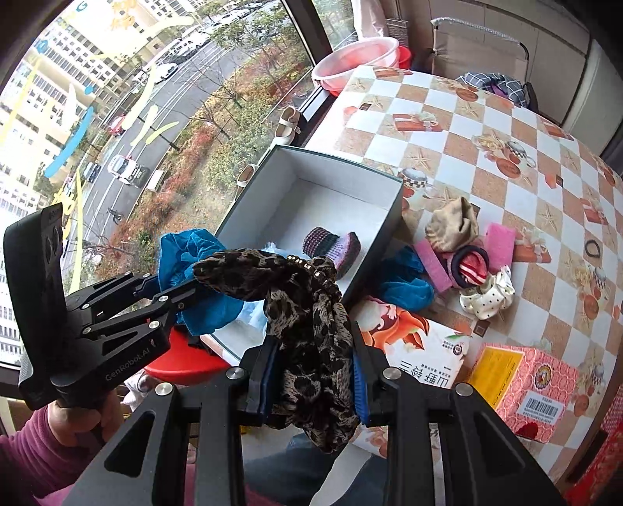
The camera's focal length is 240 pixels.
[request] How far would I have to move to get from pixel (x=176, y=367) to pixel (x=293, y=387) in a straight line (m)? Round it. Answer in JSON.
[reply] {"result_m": 0.55}
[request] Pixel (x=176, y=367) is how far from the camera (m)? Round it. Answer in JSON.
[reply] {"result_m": 0.48}
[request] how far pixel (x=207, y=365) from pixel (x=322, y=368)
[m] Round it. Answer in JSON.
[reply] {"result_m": 0.56}
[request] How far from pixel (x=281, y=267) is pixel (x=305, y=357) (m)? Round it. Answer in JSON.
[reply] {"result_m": 0.04}
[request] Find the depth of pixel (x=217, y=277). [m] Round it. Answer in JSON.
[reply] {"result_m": 0.11}
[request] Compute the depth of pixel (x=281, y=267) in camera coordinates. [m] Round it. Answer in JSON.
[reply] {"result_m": 0.11}
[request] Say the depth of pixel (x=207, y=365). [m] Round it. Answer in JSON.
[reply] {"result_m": 0.54}
